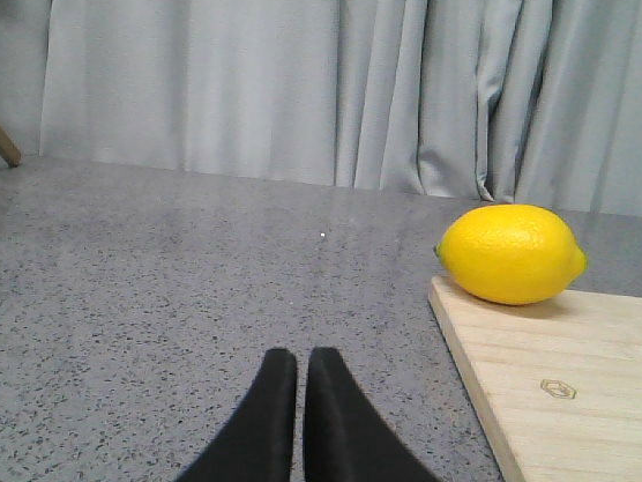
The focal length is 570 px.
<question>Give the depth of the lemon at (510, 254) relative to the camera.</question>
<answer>35.9 centimeters</answer>
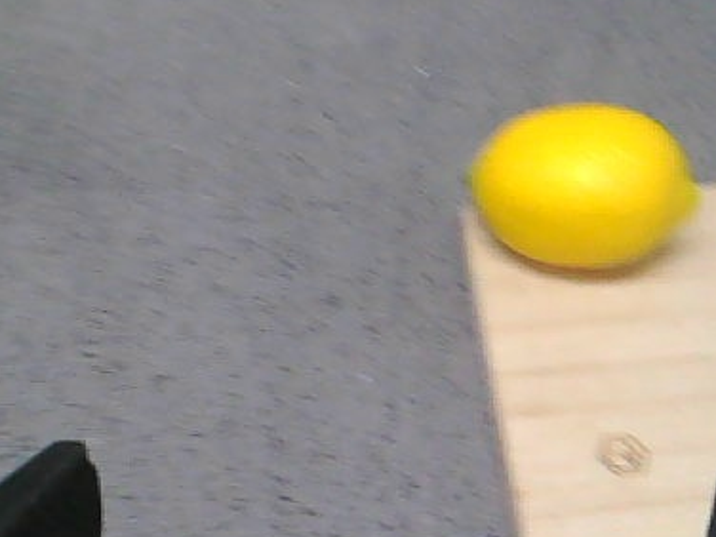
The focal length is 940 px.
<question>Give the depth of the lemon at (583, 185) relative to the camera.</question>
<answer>34.6 centimeters</answer>
